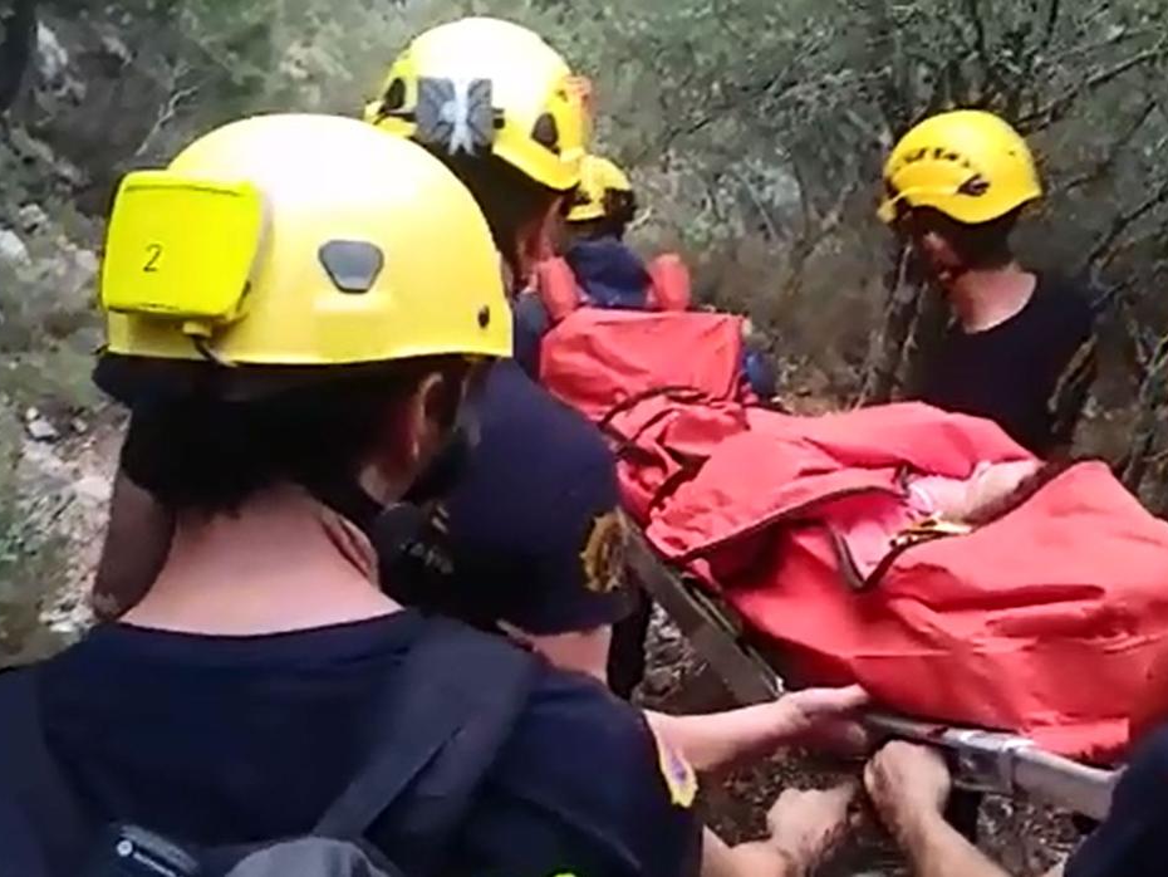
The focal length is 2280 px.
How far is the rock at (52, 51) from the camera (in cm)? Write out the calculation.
Opposite edges: (44, 23), (44, 82)
Actual size ≈ 32.5 cm
Apparent size = 82 - 23 = 59 px
Distance from the camera = focal length × actual size / apparent size = 2280 × 32.5 / 59 = 1255.9 cm
